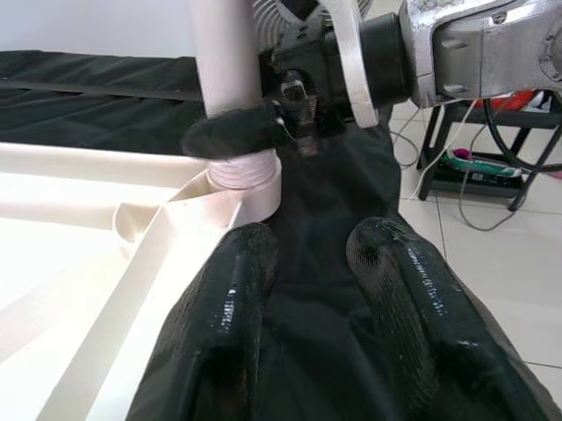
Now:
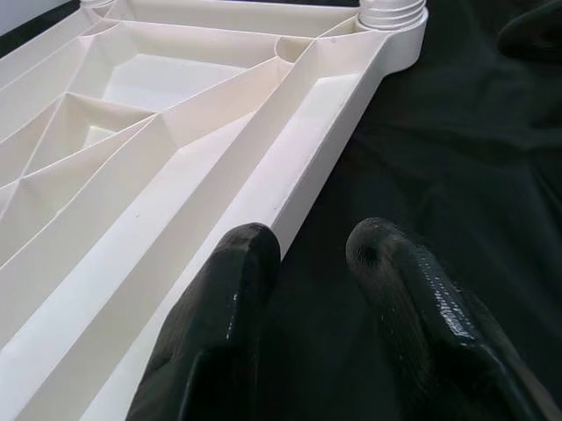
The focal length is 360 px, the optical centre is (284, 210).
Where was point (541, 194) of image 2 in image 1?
[364, 337]
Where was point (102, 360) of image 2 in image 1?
out of view
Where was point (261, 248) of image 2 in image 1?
on the gripper
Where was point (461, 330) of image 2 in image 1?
on the gripper
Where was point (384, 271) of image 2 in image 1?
on the gripper
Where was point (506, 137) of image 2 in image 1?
[329, 276]
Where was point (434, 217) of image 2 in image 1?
[278, 388]
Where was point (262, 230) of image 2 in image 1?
on the gripper
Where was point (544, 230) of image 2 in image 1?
[372, 377]
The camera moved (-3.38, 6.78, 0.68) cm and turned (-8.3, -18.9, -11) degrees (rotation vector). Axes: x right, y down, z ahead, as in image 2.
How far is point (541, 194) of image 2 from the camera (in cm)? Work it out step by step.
In image 1: (364, 337)
Lens distortion: small
Corrected for the turn = (364, 337) rotated by (8.3, 18.9, 11) degrees = (471, 318)
Disparity in y = 318 − 194 = 124 px
Pixels from centre = 318 − 210 = 108 px
Depth = (focal length × move down − pixels from centre × move ahead) / disparity = (360 × 6.78 − 108 × 0.68) / 124 = (2440.8 − 73.44) / 124 = 2367.36 / 124 = 19.1 cm
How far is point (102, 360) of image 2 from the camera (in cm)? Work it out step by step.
In image 1: out of view, so can't triangulate
Estimated depth ≈ 13.3 cm
